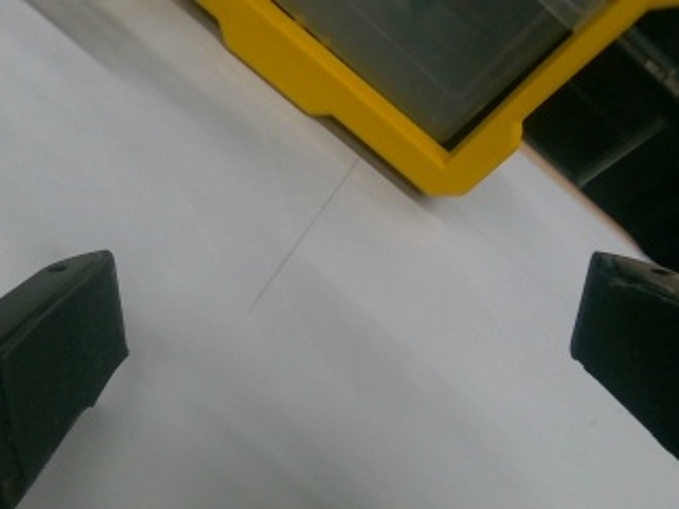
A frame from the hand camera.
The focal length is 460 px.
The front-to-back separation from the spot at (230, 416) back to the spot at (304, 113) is 9.9 centimeters.
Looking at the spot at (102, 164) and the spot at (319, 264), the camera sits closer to the spot at (102, 164).
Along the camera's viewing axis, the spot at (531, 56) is 17.9 centimeters out.
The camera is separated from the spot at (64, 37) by 15.2 centimeters.
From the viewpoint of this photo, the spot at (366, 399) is 14.2 centimeters away.
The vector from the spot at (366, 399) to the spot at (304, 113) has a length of 13.3 centimeters.
